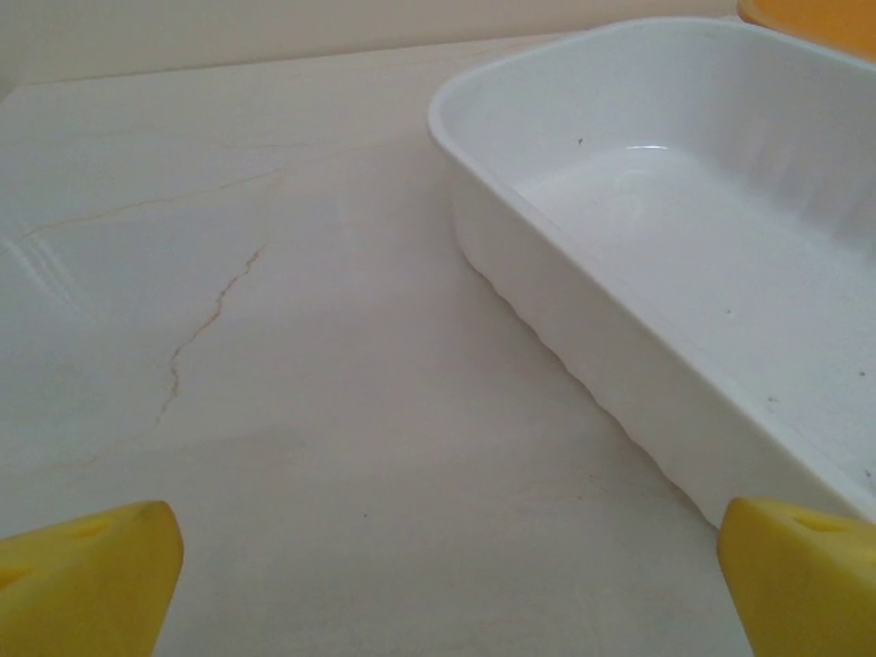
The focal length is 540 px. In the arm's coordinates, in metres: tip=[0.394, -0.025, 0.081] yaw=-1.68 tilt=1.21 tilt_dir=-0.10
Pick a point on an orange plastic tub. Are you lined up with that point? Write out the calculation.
Orange plastic tub: pixel (838, 23)
Spot straight below the gripper: (457, 632)
Error right in the picture: about 0.226 m
Error up in the picture: about 0.295 m
Picture right, in the arm's axes = (cos(yaw), sin(yaw)) = (cos(-1.68), sin(-1.68)) = (-0.109, -0.994)
Picture up, in the arm's axes = (-sin(yaw), cos(yaw)) = (0.994, -0.109)
Move = error right * picture right + error up * picture up = 0.226 * (-0.109, -0.994) + 0.295 * (0.994, -0.109) = (0.269, -0.257) m
Goal = tip + move = (0.394, -0.025) + (0.269, -0.257) = (0.663, -0.282) m
Length of the move = sqrt(0.269^2 + (-0.257)^2) = 0.372 m
Lined up (within 0.02 m)? 0.372 >= 0.02, so no
